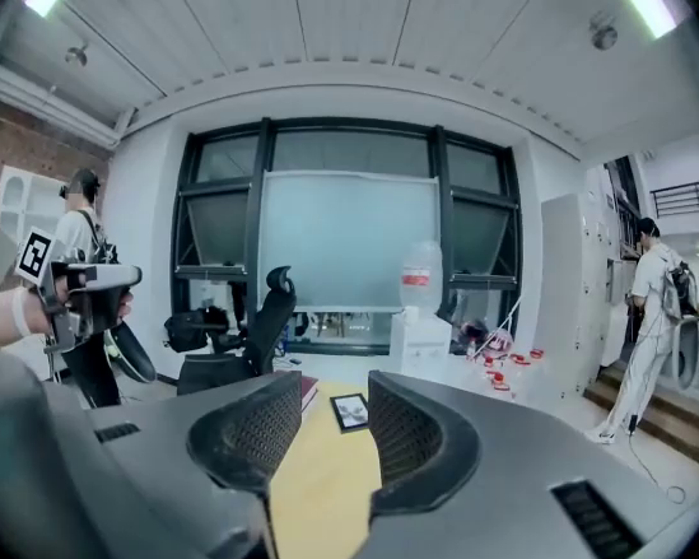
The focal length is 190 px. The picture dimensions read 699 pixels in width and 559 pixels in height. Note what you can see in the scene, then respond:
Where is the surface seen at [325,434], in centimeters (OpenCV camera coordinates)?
(-6.0, 42.1, 43.5)

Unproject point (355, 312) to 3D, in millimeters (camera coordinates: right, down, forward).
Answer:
(59, 305, 1746)

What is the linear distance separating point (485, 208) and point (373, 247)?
129.7cm

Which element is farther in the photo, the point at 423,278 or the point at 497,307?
the point at 497,307

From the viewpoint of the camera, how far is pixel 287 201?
1.620 m

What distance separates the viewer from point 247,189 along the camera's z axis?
1.520m

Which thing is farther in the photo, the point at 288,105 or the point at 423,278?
the point at 288,105

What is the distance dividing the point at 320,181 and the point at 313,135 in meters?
0.582

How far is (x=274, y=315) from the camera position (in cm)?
115.8

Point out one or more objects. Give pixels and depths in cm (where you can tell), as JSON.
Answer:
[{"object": "book", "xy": [308, 390], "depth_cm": 52.2}, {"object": "table", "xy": [325, 495]}]

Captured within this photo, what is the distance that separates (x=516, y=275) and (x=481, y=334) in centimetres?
73.4

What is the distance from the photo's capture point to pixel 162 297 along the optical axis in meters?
1.374

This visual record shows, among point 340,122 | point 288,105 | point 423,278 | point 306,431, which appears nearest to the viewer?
point 306,431

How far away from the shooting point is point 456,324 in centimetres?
209.7

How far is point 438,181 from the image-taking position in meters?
1.625

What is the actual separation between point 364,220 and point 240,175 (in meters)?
1.384

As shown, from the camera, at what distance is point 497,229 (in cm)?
179.6

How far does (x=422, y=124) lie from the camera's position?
1.556 metres
